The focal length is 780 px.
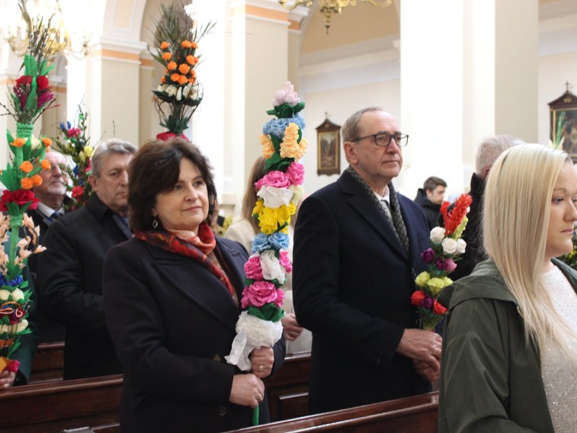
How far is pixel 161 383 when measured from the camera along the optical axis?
232cm

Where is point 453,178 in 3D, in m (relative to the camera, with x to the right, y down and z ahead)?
(1.41, -0.32, 6.69)

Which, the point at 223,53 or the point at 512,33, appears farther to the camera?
the point at 223,53

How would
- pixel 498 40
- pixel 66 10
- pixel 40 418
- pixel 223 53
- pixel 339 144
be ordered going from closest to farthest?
pixel 40 418
pixel 498 40
pixel 223 53
pixel 66 10
pixel 339 144

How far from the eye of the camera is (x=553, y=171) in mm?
1846

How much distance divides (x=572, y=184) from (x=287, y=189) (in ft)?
3.00

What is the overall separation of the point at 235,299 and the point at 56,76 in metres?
15.4

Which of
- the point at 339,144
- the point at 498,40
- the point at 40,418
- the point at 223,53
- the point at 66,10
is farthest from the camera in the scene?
the point at 339,144

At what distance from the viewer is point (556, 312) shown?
1.89m

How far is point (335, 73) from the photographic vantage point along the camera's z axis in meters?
16.7

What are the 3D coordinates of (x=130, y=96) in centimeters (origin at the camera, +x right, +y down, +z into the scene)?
(-250, -190, 1240)

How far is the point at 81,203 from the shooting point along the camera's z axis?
4.78 metres

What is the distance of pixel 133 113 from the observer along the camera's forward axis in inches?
493

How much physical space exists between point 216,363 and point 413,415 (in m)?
0.77

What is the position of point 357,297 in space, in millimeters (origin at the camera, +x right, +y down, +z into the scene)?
(266, 311, 3002)

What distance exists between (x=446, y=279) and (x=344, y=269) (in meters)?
0.39

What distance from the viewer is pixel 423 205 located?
6193mm

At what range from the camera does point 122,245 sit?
8.22 ft

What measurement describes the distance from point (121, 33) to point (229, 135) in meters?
3.83

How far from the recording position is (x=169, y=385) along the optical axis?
7.62ft

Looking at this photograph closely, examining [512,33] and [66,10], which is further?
[66,10]

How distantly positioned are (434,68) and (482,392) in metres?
5.42
